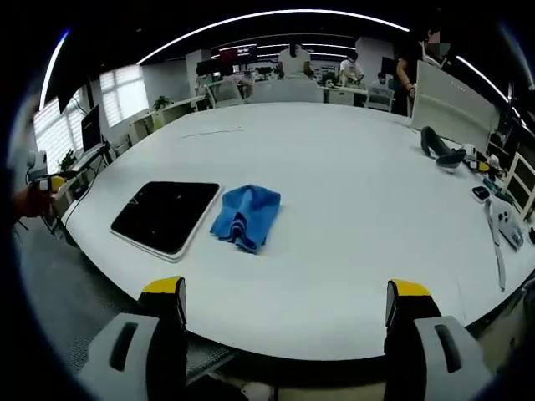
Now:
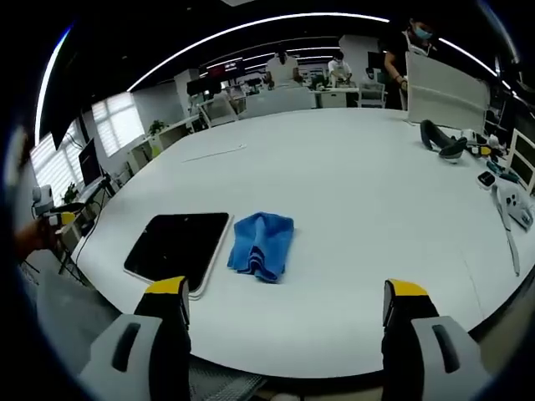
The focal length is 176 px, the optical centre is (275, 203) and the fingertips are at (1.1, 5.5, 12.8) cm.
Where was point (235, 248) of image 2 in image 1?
[220, 216]
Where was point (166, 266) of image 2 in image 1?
[151, 229]
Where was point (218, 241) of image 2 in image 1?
[205, 209]
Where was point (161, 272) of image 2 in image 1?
[146, 235]
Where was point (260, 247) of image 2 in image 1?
[244, 214]
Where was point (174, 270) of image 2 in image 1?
[158, 234]
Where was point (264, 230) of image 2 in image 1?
[250, 202]
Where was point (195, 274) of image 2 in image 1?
[177, 239]
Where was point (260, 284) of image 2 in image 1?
[239, 253]
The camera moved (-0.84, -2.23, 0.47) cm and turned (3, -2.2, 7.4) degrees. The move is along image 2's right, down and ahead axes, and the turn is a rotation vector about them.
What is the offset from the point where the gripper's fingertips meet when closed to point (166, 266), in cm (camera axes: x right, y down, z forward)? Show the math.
Same point in image 1: (151, 229)
Lens distortion: too large to triangulate
Depth by eye ≈ 23.0 cm
Right of the camera ≈ -17.5 cm
Down from the camera ≈ 10.1 cm
Offset = (right, down, depth) - fingertips = (-17.5, 10.1, 23.0) - (1.1, 5.5, 12.8) = (-18.6, 4.6, 10.2) cm
Between the fingers? no
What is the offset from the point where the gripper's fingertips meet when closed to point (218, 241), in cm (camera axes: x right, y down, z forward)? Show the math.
Same point in image 1: (205, 209)
Lens distortion: too large to triangulate
Depth by eye ≈ 25.8 cm
Right of the camera ≈ -8.9 cm
Down from the camera ≈ 5.7 cm
Offset = (right, down, depth) - fingertips = (-8.9, 5.7, 25.8) - (1.1, 5.5, 12.8) = (-10.0, 0.2, 13.0) cm
Between the fingers? no
